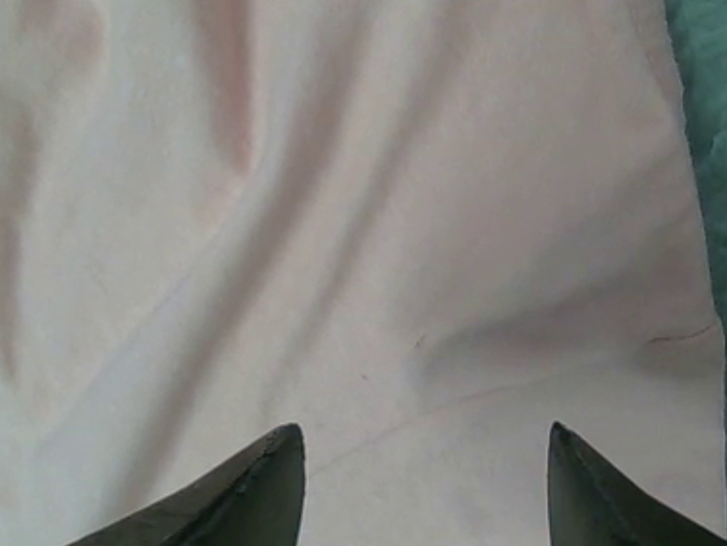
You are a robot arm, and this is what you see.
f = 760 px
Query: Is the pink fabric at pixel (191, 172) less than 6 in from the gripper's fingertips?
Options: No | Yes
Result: Yes
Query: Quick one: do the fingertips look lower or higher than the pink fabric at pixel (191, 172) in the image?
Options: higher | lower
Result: lower
